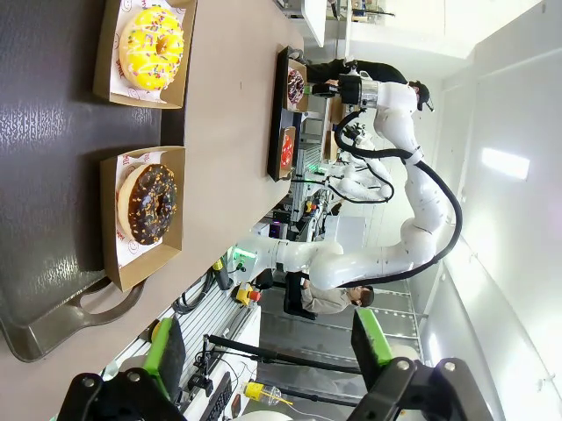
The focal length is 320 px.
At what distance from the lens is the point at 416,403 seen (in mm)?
89

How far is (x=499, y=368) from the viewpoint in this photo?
1890 millimetres

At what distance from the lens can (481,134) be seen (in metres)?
2.926

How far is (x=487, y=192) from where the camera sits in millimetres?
2718

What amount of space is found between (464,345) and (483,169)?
1.826 metres

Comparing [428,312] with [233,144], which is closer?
[233,144]

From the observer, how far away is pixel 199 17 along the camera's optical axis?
40.8cm

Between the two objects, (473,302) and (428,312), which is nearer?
(473,302)

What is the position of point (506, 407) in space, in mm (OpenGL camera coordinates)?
(1702, -1408, -1585)

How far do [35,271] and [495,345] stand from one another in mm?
2952

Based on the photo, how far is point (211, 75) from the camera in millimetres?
489

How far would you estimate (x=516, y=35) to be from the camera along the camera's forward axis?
201.1 cm

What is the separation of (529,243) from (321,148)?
1.892 metres

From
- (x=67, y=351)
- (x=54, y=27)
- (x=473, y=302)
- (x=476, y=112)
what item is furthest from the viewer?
(x=476, y=112)

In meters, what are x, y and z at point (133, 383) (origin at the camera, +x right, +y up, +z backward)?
(-0.046, -0.054, -0.086)

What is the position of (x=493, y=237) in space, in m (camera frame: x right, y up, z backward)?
(2.048, -0.192, -2.499)

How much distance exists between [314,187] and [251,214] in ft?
6.362

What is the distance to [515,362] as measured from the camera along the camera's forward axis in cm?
170.4

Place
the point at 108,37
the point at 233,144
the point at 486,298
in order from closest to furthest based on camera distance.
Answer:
1. the point at 108,37
2. the point at 233,144
3. the point at 486,298

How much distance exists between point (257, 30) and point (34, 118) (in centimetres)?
59.0

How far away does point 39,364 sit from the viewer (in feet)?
0.730

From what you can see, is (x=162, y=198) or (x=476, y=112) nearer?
(x=162, y=198)

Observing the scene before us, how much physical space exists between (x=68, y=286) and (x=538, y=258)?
2.604m
